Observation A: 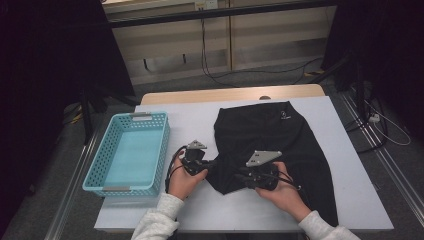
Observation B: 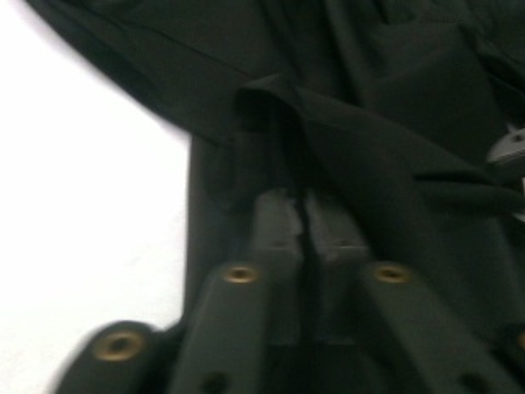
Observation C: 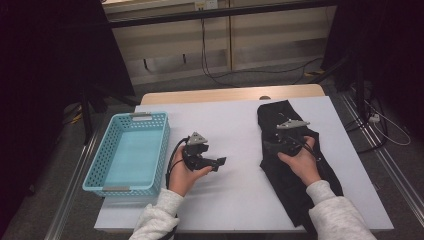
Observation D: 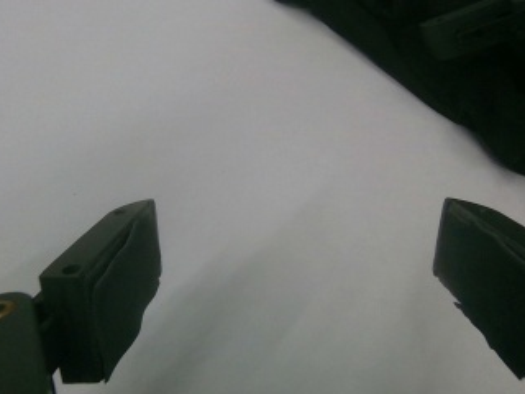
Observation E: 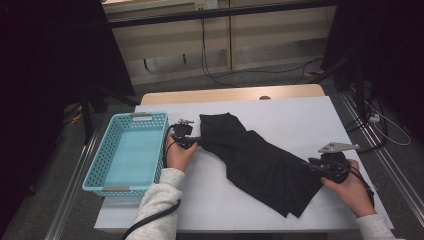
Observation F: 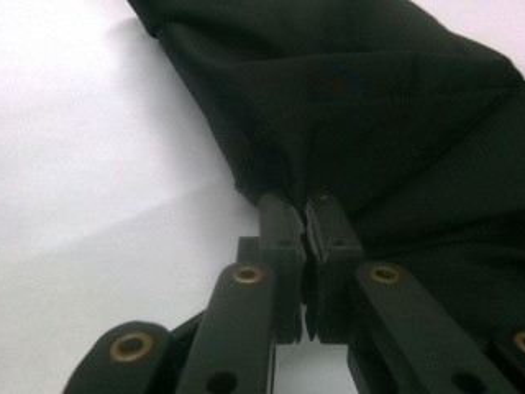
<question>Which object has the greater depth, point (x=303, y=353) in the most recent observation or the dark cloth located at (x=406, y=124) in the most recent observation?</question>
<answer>the dark cloth located at (x=406, y=124) in the most recent observation</answer>
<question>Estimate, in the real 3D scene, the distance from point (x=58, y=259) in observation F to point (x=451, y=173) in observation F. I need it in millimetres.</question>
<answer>about 144 millimetres</answer>
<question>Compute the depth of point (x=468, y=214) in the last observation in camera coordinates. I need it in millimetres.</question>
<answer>about 127 millimetres</answer>
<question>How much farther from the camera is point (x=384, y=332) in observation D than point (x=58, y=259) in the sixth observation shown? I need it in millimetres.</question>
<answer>24 millimetres</answer>
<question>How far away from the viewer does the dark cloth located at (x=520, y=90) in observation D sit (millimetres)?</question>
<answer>about 186 millimetres</answer>
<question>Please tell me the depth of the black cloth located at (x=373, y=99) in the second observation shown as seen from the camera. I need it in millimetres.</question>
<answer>about 149 millimetres</answer>
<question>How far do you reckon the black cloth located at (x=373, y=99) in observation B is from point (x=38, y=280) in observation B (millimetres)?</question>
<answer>about 136 millimetres</answer>
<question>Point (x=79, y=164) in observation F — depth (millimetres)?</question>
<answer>about 124 millimetres</answer>
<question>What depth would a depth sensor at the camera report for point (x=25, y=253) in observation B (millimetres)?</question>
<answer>about 100 millimetres</answer>
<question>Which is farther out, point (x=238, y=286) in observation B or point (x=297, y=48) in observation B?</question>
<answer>point (x=297, y=48) in observation B</answer>
